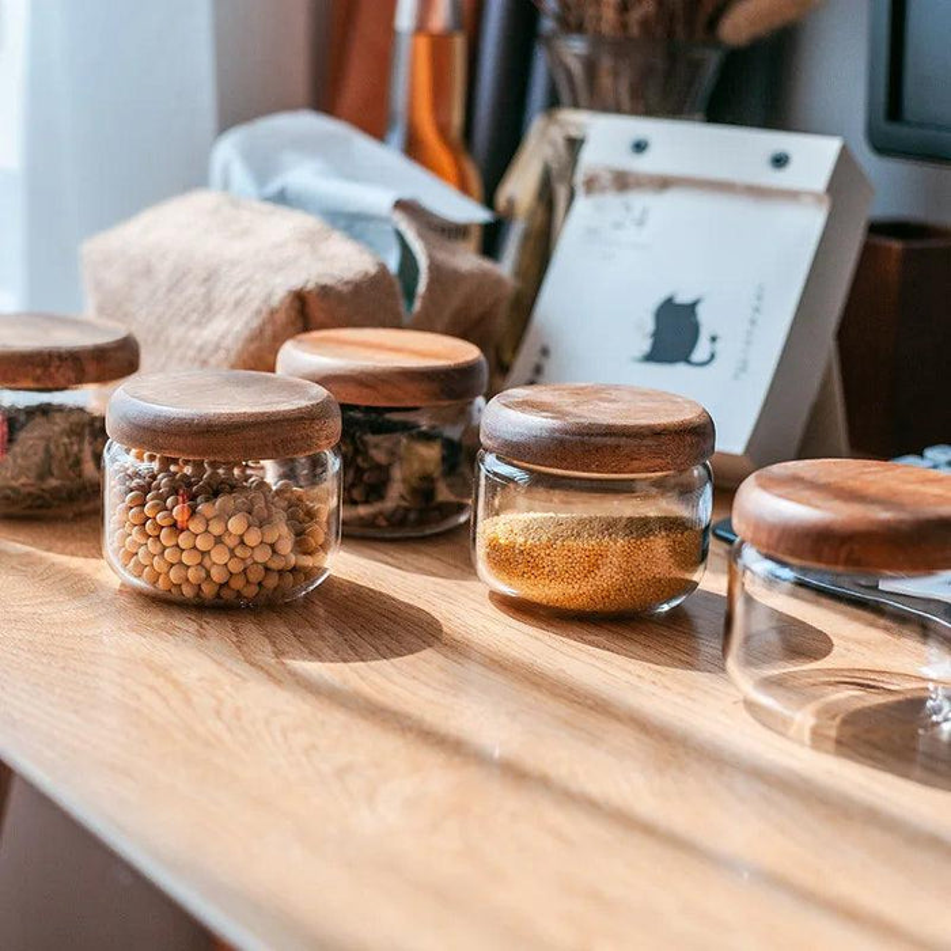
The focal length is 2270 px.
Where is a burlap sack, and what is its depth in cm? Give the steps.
Position in the image: (273, 280)
Edge pixels: (86, 276), (506, 288)
Size in pixels = √((506 - 86)² + (288 - 276)²) = 420 px
Actual size ≈ 19.1 cm
Distance = focal length × actual size / size in pixels = 2270 × 19.1 / 420 = 103.2 cm
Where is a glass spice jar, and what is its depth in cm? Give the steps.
Position in the image: (220, 487)
Edge pixels: (106, 465), (337, 508)
Size in pixels = √((337 - 106)² + (508 - 465)²) = 235 px
Actual size ≈ 8.5 cm
Distance = focal length × actual size / size in pixels = 2270 × 8.5 / 235 = 82.1 cm
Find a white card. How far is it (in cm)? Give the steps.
Position in the image: (675, 294)
Edge pixels: (526, 334), (811, 261)
Size in pixels = √((811 - 526)² + (334 - 261)²) = 294 px
Actual size ≈ 13.3 cm
Distance = focal length × actual size / size in pixels = 2270 × 13.3 / 294 = 102.7 cm
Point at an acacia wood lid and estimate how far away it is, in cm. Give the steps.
Position in the image: (223, 416)
Edge pixels: (106, 413), (337, 419)
Size in pixels = √((337 - 106)² + (419 - 413)²) = 231 px
Actual size ≈ 8.3 cm
Distance = focal length × actual size / size in pixels = 2270 × 8.3 / 231 = 81.6 cm
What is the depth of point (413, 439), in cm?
91.1
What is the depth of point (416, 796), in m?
0.701
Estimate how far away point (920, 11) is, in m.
0.979
